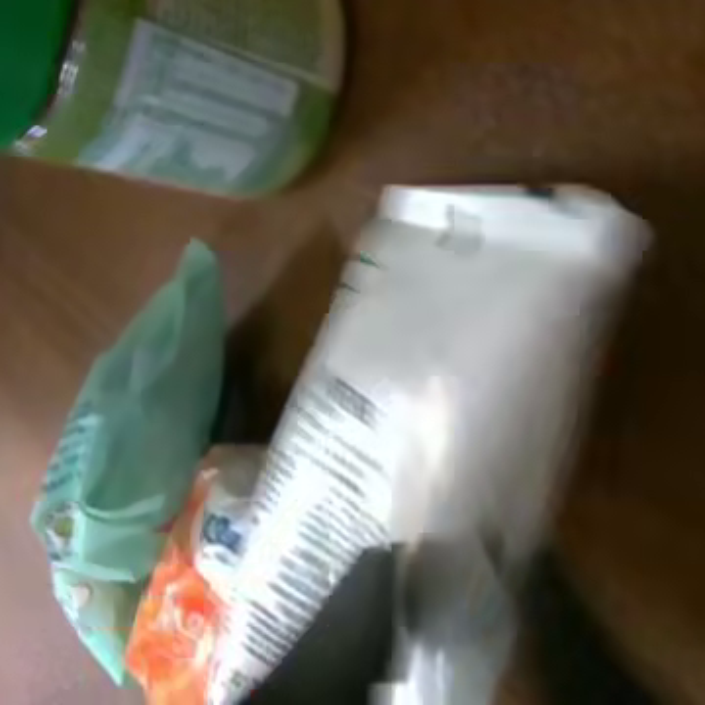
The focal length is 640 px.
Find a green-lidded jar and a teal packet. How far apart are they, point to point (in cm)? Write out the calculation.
Green-lidded jar: at (169, 91), depth ≈ 12.2 cm
Teal packet: at (122, 470), depth ≈ 13.9 cm
Offset across the image ≈ 7.9 cm
Depth offset = 13.9 − 12.2 = 1.7 cm
Total distance = √(offset across the image² + depth offset²) = √(7.9² + 1.7²) = 8.1 cm
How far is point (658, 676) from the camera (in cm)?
10.9
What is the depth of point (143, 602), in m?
0.156
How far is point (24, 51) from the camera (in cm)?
10.3
